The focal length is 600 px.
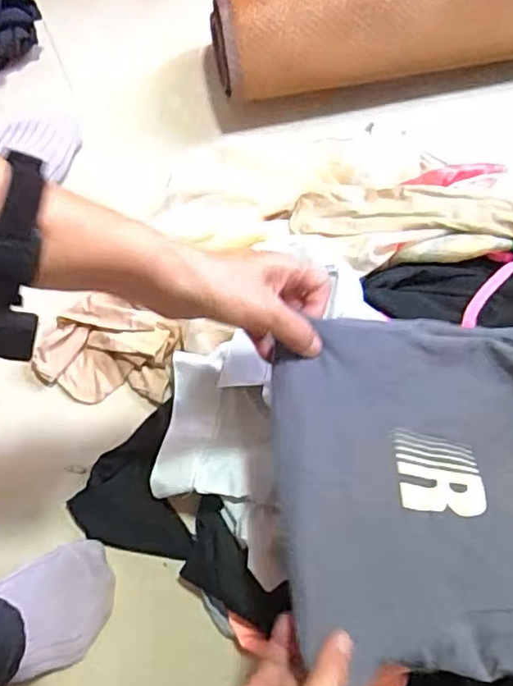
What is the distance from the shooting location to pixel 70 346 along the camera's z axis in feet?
1.94

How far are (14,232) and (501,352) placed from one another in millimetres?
368

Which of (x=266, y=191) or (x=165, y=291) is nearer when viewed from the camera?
(x=165, y=291)

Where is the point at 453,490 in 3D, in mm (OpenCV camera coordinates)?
(144, 108, 436)

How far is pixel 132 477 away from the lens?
0.56 m

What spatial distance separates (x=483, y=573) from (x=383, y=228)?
30.5 cm

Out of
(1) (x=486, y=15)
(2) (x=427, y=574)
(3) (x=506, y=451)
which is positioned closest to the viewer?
(2) (x=427, y=574)

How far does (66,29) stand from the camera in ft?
2.34

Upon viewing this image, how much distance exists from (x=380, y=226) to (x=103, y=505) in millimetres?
368

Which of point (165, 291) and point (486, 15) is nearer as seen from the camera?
point (165, 291)

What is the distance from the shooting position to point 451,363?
465 mm

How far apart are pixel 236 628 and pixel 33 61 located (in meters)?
0.65

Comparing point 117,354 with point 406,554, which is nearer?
point 406,554

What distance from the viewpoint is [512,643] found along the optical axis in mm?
401

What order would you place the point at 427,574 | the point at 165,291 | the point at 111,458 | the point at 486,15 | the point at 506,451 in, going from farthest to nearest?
the point at 486,15, the point at 111,458, the point at 506,451, the point at 427,574, the point at 165,291

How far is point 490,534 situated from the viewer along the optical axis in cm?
42.6

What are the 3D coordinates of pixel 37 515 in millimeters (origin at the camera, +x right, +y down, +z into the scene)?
(-206, 162, 553)

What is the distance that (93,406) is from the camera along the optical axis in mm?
586

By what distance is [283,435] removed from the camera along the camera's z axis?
436 millimetres

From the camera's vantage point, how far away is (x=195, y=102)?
0.67m

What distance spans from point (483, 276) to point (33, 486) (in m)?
0.46

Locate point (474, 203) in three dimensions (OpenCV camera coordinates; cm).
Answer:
(20.0, -12.7, 55.2)

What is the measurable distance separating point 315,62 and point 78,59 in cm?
28.6
